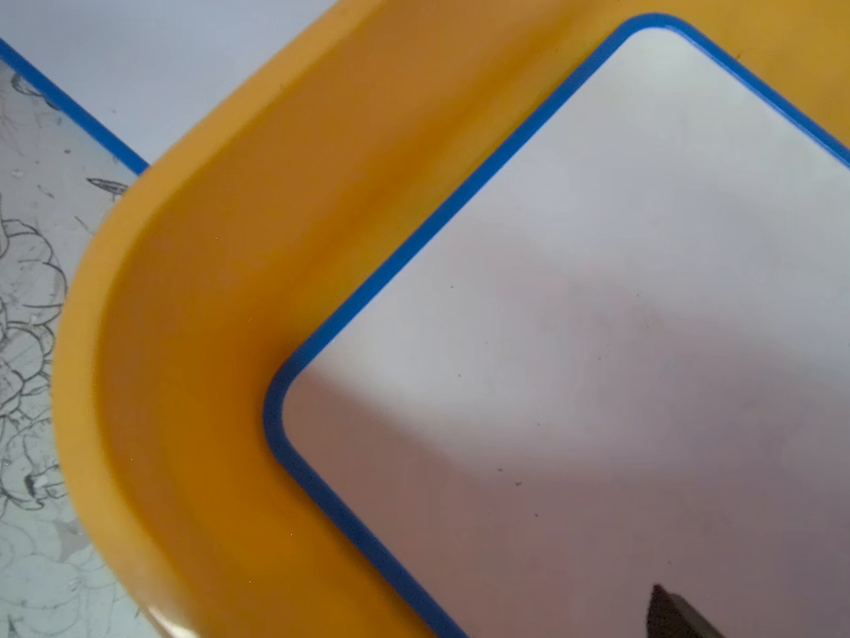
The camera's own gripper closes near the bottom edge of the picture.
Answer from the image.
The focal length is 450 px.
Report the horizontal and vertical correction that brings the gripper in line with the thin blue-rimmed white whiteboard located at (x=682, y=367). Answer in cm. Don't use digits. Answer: eight centimetres to the right and two centimetres up
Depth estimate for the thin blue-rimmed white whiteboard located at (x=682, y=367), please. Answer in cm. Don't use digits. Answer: sixteen centimetres
